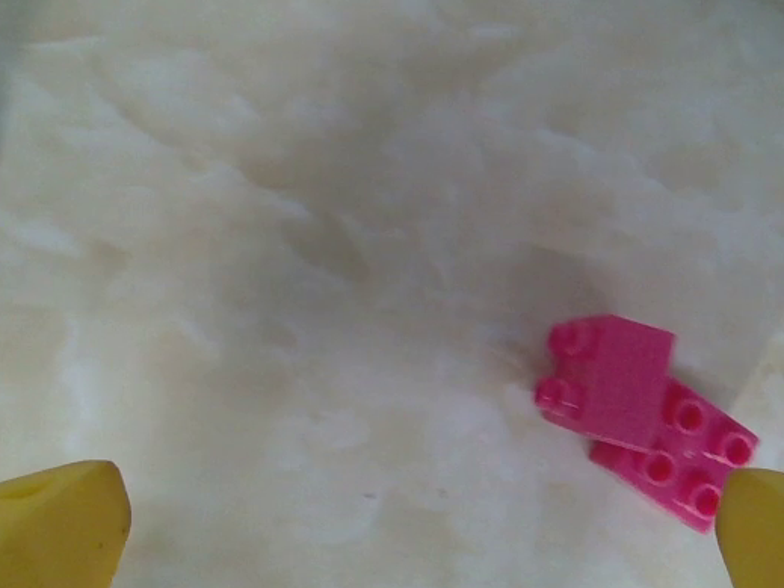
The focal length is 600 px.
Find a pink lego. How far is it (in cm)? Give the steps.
Position in the image: (701, 445)
Edges: (646, 493), (707, 403)
Size in pixels = sqrt((707 - 646)^2 + (493 - 403)^2) = 109 px
True size: about 2.9 cm
Depth = focal length * true size / size in pixels = 600 * 2.9 / 109 = 16.0 cm
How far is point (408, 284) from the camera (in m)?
0.180
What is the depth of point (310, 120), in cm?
18.3
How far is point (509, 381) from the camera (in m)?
0.180
